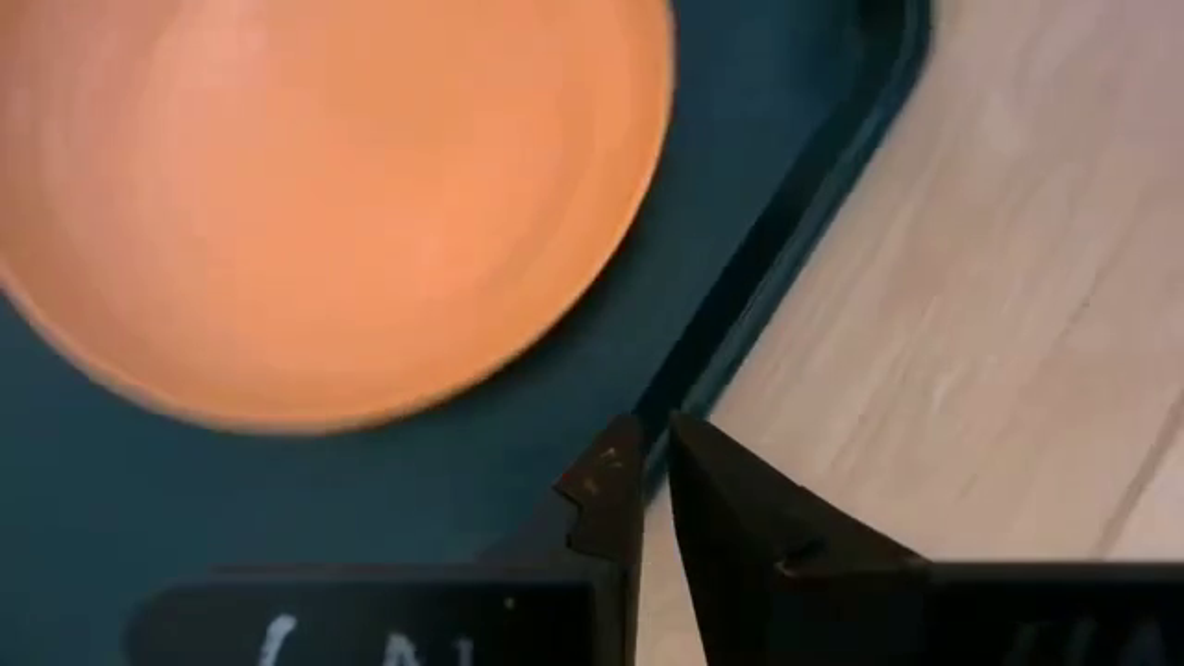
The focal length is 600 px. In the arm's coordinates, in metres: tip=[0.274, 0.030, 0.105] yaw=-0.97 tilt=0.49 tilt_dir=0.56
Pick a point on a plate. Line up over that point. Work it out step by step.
Plate: pixel (322, 184)
Going straight down, the gripper lands at: (618, 435)
Error right in the picture ~ -0.118 m
Error up in the picture ~ 0.099 m
Picture right, in the arm's axes = (cos(yaw), sin(yaw)) = (cos(-0.97), sin(-0.97)) = (0.565, -0.825)
Picture up, in the arm's axes = (-sin(yaw), cos(yaw)) = (0.825, 0.565)
Move = error right * picture right + error up * picture up = -0.118 * (0.565, -0.825) + 0.099 * (0.825, 0.565) = (0.015, 0.153) m
New position = tip + move = (0.274, 0.030) + (0.015, 0.153) = (0.289, 0.183) m
Length of the move = sqrt(0.015**2 + 0.153**2) = 0.154 m
Lined up to begin with (within 0.02 m)? 0.154 >= 0.02, so no
